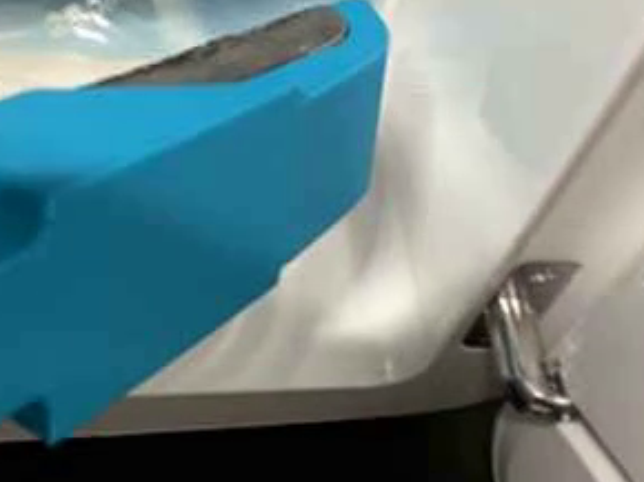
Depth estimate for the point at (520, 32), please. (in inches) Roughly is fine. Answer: 6 inches.
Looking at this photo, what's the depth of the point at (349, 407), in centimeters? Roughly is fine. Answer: 20 centimeters.
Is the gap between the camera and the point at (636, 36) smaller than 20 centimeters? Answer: Yes.
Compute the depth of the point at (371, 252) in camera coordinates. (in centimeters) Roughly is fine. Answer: 21 centimeters.
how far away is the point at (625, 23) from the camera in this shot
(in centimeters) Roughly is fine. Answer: 11 centimeters.
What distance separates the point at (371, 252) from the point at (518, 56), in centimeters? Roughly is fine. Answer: 7 centimeters.
